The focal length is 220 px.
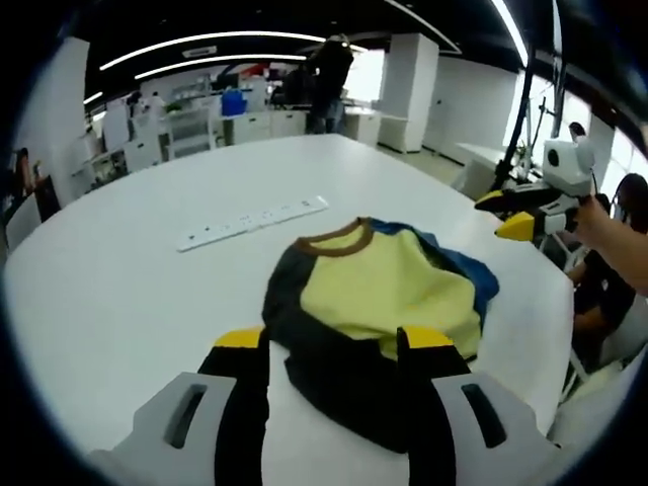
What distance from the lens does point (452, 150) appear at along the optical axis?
3.865 m

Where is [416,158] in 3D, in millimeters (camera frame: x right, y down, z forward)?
(1590, -1536, 3650)

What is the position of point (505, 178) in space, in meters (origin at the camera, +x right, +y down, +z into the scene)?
(0.616, -0.217, 0.558)

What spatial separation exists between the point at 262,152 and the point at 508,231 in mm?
730

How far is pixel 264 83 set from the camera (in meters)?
4.242

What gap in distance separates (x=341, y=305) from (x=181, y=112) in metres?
2.103

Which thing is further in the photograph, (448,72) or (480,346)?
(448,72)

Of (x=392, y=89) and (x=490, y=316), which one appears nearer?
(x=490, y=316)

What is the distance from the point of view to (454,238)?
1.261ft

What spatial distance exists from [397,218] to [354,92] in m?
5.305

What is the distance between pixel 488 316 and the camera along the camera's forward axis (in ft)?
0.789

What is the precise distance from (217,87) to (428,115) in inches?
213.13

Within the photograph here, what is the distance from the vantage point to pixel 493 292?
0.762 ft

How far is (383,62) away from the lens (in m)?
3.618

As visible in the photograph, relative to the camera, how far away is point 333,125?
1.971 metres

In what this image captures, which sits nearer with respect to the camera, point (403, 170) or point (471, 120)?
point (403, 170)

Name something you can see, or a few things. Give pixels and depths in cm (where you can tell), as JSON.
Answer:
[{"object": "crumpled garment", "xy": [380, 294], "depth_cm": 26.5}, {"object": "round white table", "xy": [122, 294]}, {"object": "person", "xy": [608, 294]}, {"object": "long white socket strip", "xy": [253, 216], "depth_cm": 37.5}]

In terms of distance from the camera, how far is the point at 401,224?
378 mm
